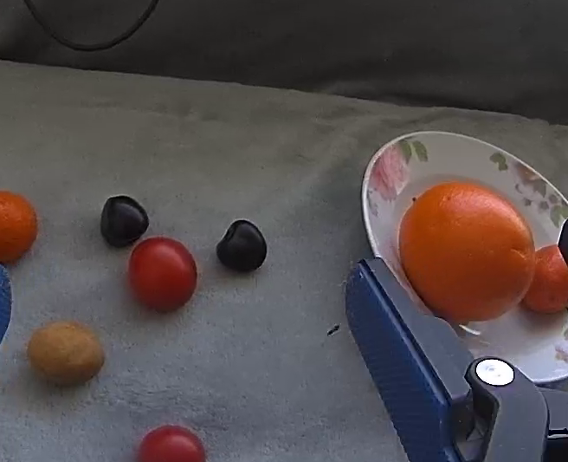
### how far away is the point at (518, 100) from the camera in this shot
46.2 centimeters.

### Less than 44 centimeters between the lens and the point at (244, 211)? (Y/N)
Y.

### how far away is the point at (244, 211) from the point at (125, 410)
12.6 centimeters.

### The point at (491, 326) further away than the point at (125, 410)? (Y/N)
Y.

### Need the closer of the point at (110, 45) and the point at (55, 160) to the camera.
The point at (55, 160).

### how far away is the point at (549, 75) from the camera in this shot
45.5 centimeters.

